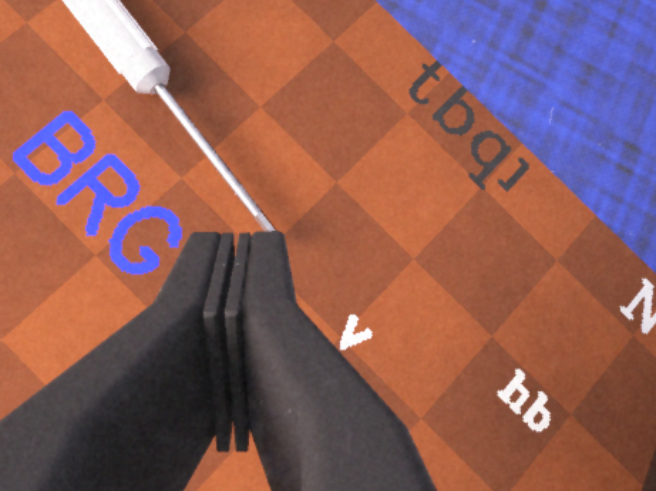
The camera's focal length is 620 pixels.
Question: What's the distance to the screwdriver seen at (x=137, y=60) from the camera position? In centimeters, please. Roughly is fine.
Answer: 18 centimeters.

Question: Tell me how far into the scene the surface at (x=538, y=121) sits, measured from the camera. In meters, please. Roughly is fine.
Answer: The surface at (x=538, y=121) sits about 0.22 meters away.

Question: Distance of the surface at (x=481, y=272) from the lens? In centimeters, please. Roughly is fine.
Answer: The surface at (x=481, y=272) sits about 21 centimeters away.

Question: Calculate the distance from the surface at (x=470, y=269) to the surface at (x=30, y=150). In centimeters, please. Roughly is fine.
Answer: About 14 centimeters.

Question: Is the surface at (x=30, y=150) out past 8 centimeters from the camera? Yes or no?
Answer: yes

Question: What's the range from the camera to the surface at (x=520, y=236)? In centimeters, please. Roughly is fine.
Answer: The surface at (x=520, y=236) sits about 21 centimeters away.

